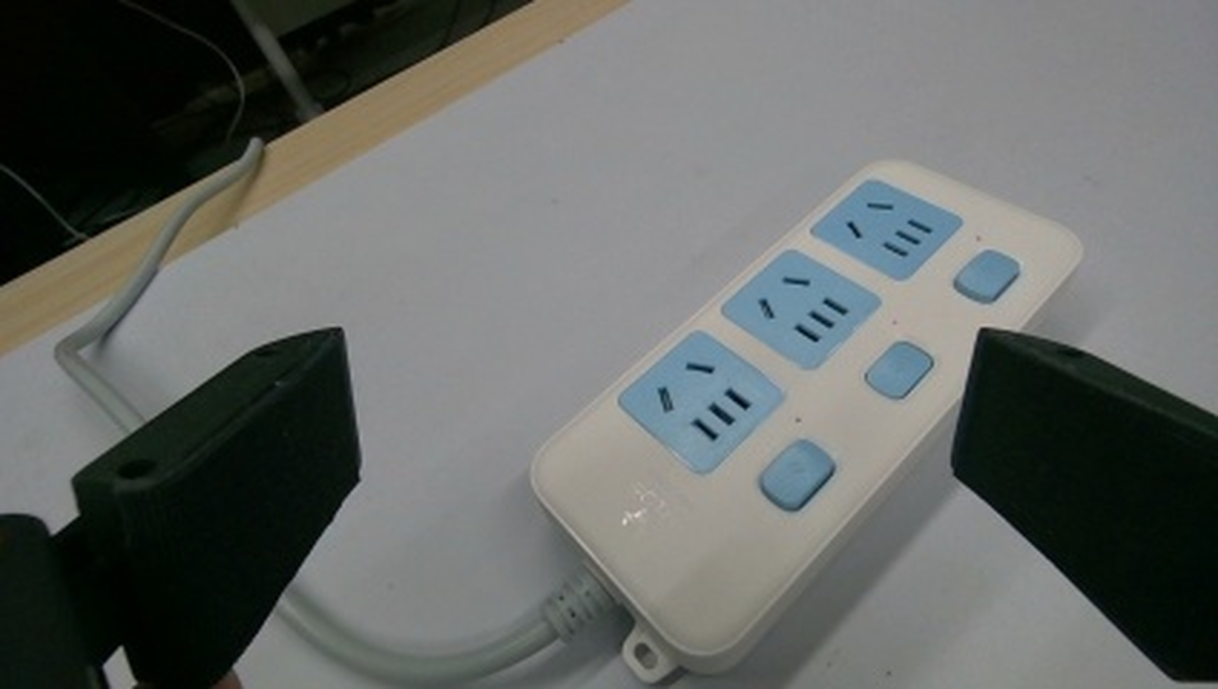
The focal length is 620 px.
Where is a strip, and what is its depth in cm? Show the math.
Pixel: (805, 388)
Edge pixels: (693, 316), (887, 482)
Span in pixels = √((887 - 693)² + (482 - 316)²) = 255 px
True span ≈ 6.9 cm
Depth = focal length · true span / span in pixels = 620 · 6.9 / 255 = 16.8 cm
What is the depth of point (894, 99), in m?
0.27
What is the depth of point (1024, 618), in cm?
15.1
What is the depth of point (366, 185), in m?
0.30
